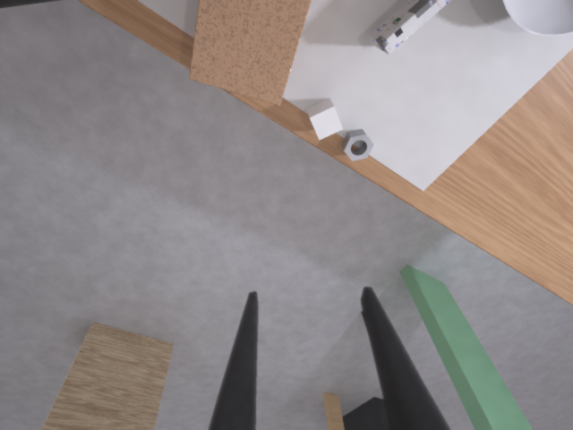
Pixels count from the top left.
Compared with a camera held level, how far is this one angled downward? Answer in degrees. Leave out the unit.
53
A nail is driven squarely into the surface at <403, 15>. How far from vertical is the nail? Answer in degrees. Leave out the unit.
90
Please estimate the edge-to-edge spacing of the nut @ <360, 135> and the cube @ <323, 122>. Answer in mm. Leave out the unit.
20
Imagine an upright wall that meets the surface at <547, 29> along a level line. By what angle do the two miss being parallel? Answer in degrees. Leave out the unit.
33
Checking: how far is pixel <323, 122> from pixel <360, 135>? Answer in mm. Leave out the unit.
54
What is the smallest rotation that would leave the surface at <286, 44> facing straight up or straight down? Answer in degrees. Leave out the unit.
0
